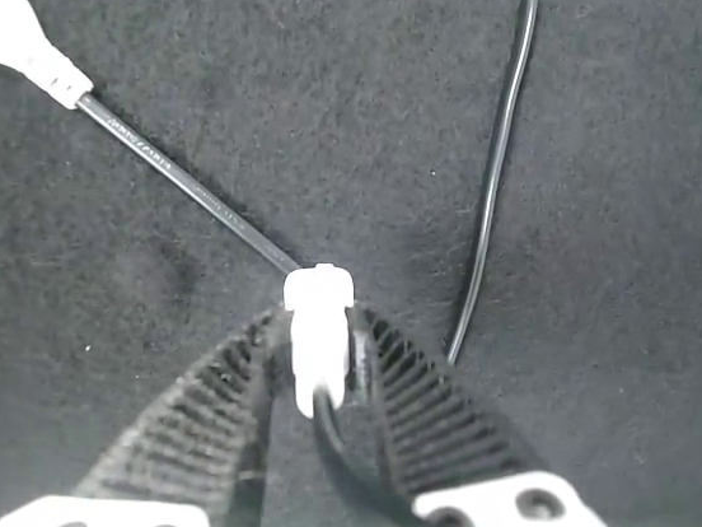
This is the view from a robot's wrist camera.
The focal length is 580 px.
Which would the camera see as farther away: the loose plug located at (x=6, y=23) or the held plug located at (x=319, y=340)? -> The loose plug.
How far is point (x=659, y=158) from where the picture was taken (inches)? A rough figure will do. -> 7 inches.
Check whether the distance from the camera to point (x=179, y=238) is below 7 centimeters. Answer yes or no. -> No.
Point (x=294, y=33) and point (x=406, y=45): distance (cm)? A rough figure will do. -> 3 centimeters.
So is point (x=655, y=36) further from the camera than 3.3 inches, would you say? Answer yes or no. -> Yes.
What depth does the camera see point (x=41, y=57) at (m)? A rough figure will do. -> 0.15 meters.
